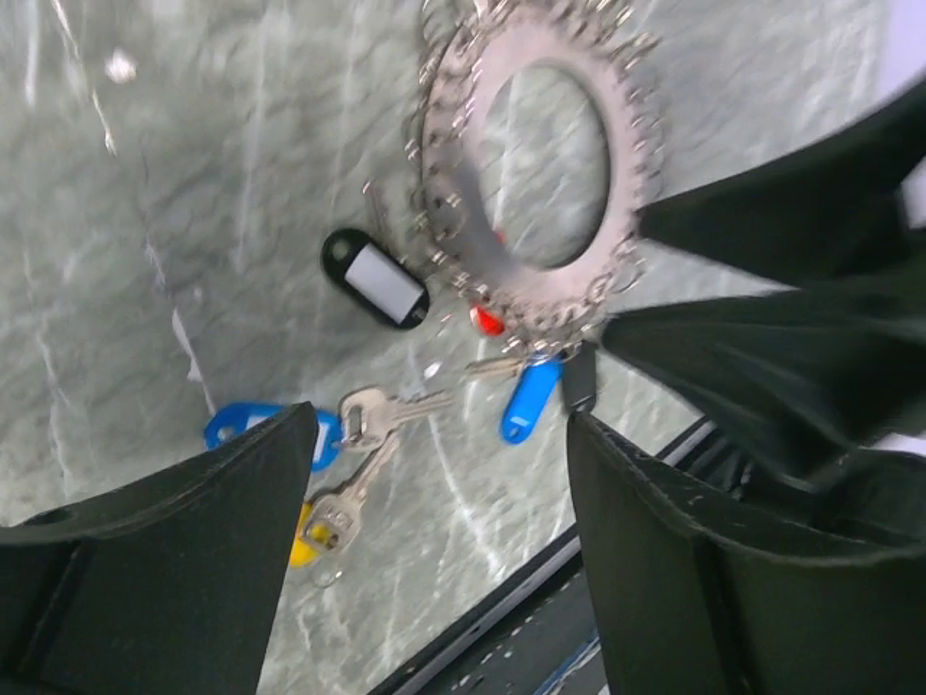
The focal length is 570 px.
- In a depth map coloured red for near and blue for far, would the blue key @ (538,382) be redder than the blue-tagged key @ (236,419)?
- no
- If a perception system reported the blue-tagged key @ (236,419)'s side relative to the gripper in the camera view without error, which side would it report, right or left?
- left
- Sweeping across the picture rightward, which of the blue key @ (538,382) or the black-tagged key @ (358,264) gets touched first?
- the black-tagged key
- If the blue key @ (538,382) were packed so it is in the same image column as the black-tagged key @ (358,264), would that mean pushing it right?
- no
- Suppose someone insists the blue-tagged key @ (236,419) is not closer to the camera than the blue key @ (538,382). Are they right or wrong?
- wrong
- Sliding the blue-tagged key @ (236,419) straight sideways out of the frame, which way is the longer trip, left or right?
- right
